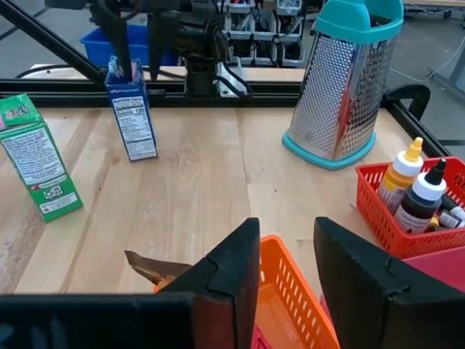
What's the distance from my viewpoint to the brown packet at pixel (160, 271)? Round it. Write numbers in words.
Twenty centimetres.
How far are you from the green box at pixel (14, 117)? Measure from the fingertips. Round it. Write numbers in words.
Thirty-two centimetres.
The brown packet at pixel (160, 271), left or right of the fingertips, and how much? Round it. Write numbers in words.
Left seven centimetres.
